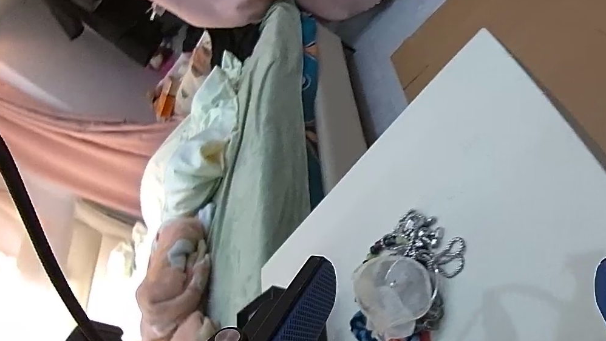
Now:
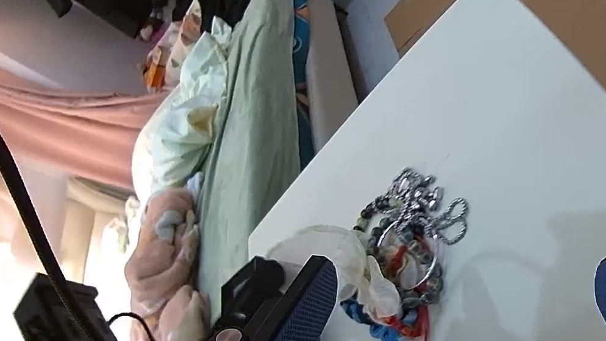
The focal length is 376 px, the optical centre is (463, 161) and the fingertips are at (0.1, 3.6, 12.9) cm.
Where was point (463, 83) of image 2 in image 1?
[464, 132]
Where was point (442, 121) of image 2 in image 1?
[445, 167]
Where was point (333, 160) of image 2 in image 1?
[343, 198]
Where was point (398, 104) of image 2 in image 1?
[405, 148]
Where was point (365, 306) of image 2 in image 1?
[374, 331]
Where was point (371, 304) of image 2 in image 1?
[379, 330]
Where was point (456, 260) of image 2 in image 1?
[455, 291]
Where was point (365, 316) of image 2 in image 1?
[374, 340]
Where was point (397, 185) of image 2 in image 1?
[403, 224]
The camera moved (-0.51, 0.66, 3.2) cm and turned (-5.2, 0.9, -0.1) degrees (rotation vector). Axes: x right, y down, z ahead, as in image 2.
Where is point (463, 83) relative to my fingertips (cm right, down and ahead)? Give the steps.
Same point in image 1: (464, 132)
Lens distortion: too large to triangulate
Depth: about 27.0 cm
Right of the camera = (x - centre x) * depth / focal length = (463 - 463) * 27.0 / 376 = 0.0 cm
Down from the camera = (y - centre y) * depth / focal length = (83 - 161) * 27.0 / 376 = -5.6 cm
From the fingertips = (right, down, depth) - fingertips = (0.0, -5.6, 27.0) - (0.1, 3.6, 12.9) = (-0.1, -9.2, 14.1) cm
Between the fingers? no
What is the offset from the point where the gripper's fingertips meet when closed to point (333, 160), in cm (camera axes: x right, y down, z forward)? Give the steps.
Same point in image 1: (343, 198)
Lens distortion: small
With the camera's turn undone = (343, 198) rotated by (5.2, -0.9, 0.1) degrees = (337, 164)
Parallax in x = 337 - 333 = 4 px, too small to triangulate
Depth: about 35.6 cm
Right of the camera: about -12.9 cm
Down from the camera: about -0.1 cm
From the fingertips = (right, down, depth) - fingertips = (-12.9, -0.1, 35.6) - (0.1, 3.6, 12.9) = (-13.0, -3.7, 22.7) cm
Between the fingers? no
